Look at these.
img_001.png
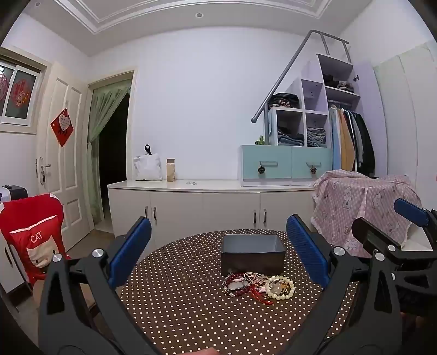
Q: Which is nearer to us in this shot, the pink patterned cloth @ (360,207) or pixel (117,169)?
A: pink patterned cloth @ (360,207)
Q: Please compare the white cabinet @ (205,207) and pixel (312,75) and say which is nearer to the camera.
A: white cabinet @ (205,207)
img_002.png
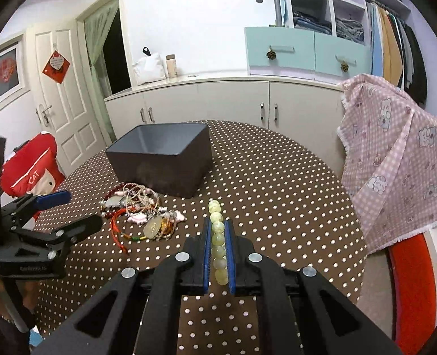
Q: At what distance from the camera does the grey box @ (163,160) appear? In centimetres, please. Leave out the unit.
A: 19.3
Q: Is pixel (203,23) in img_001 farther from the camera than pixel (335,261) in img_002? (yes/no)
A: Yes.
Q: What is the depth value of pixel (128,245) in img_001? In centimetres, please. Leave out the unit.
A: 8.0
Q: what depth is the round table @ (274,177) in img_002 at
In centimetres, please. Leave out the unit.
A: 24.2
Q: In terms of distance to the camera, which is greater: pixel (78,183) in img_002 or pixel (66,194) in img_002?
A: pixel (78,183) in img_002
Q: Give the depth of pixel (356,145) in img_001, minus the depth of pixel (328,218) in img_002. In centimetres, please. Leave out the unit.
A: 86.0
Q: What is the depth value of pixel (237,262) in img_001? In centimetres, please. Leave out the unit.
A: 31.5
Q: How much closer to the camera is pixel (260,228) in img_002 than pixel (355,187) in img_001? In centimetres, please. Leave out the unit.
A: 51.2
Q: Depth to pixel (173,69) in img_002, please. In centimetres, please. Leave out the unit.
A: 110.1
